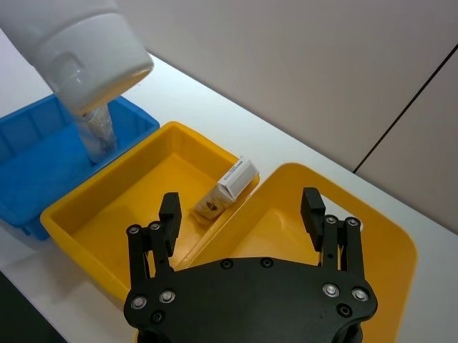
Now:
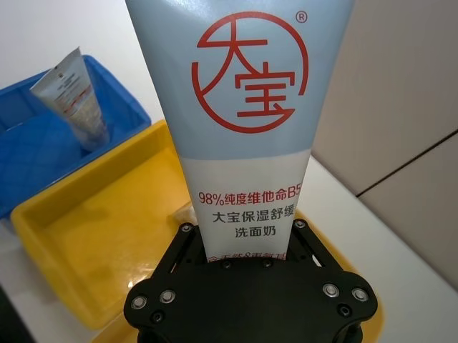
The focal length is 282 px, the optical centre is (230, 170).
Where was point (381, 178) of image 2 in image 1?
[372, 146]
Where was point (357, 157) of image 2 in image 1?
[347, 133]
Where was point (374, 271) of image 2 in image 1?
hidden
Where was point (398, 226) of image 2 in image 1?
[397, 190]
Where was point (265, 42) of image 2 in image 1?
out of view
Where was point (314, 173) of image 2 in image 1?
[311, 158]
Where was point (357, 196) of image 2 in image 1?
[354, 171]
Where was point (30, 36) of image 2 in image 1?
[25, 74]
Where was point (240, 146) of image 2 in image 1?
out of view
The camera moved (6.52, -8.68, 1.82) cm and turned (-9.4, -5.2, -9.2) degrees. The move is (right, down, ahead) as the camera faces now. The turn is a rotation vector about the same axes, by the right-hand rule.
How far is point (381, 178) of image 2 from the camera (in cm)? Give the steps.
Same point in image 1: (372, 146)
Lens distortion: small
Without the rotation = (372, 146) rotated by (9.4, 5.2, 9.2) degrees = (415, 123)
Shift in y = 123 - 178 = -55 px
Pixels from centre = 123 - 170 = -47 px
Depth = (focal length * move down - pixels from centre * move ahead) / shift = (282 * (-8.68) - (-47) * 1.82) / (-55) = (-2447.76 - (-85.54)) / (-55) = -2362.22 / (-55) = 42.9 cm
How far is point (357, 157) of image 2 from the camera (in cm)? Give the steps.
Same point in image 1: (347, 133)
Lens distortion: small
Without the rotation = (347, 133) rotated by (9.4, 5.2, 9.2) degrees = (391, 105)
Shift in y = 105 - 157 = -52 px
Pixels from centre = 105 - 170 = -65 px
Depth = (focal length * move down - pixels from centre * move ahead) / shift = (282 * (-8.68) - (-65) * 1.82) / (-52) = (-2447.76 - (-118.3)) / (-52) = -2329.46 / (-52) = 44.8 cm
